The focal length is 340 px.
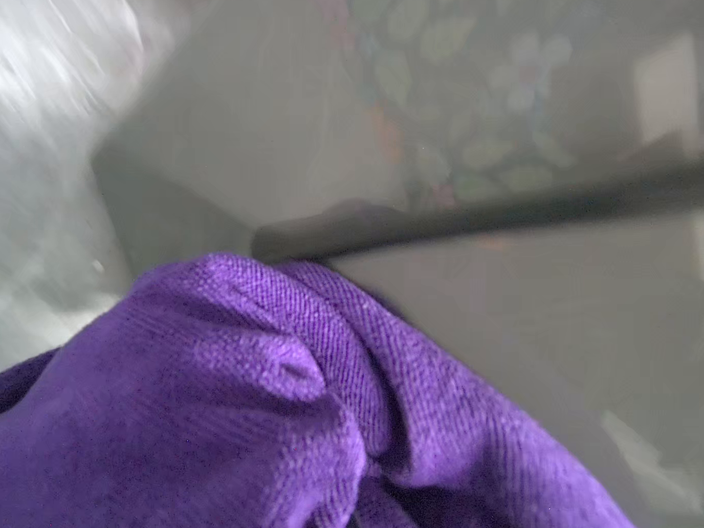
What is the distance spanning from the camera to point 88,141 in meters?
0.198

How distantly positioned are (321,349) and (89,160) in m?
0.209

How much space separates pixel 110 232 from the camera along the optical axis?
0.202 metres

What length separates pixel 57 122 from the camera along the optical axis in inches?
7.31

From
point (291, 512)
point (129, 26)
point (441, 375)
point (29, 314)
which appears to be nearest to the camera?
point (291, 512)

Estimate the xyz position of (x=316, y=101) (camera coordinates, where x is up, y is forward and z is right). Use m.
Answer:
(0.042, 0.095, -0.010)

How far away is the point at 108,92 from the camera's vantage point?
21.1 cm

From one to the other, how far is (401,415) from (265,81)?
0.313 feet

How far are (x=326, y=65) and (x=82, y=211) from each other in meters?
0.188

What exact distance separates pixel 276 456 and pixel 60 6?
0.924ft

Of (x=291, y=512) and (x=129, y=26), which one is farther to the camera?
(x=129, y=26)

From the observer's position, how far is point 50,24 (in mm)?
189

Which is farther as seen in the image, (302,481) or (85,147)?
(85,147)

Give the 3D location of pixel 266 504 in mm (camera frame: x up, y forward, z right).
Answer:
(-40, 58, -15)

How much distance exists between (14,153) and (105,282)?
0.263ft

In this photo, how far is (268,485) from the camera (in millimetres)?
59

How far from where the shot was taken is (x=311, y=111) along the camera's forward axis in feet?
0.316

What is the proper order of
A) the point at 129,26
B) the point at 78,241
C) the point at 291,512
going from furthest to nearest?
the point at 129,26 → the point at 78,241 → the point at 291,512

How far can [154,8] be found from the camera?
246mm

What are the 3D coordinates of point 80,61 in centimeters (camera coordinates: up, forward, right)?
(12.1, 20.0, -17.3)

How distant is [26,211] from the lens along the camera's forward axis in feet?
0.552

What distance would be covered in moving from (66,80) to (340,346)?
23.9cm
